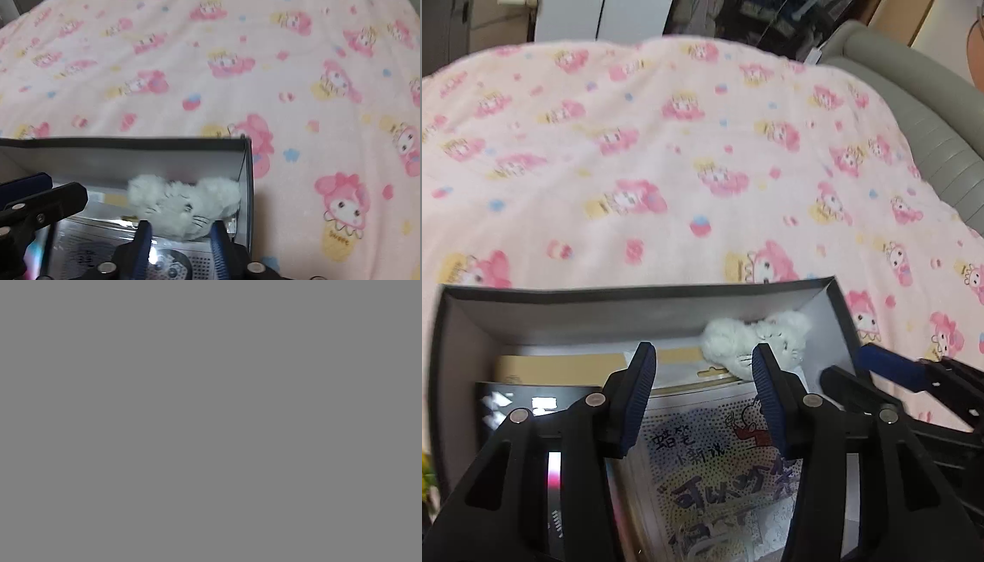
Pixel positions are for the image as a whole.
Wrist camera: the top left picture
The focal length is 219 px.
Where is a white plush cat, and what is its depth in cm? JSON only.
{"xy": [183, 207], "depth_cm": 17.0}
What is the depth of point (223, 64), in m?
0.341
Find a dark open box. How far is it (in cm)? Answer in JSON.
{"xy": [113, 143], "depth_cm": 16.5}
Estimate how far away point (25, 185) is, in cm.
13.2
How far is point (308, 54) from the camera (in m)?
0.294
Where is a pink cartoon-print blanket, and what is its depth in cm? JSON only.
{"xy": [253, 52], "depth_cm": 34.1}
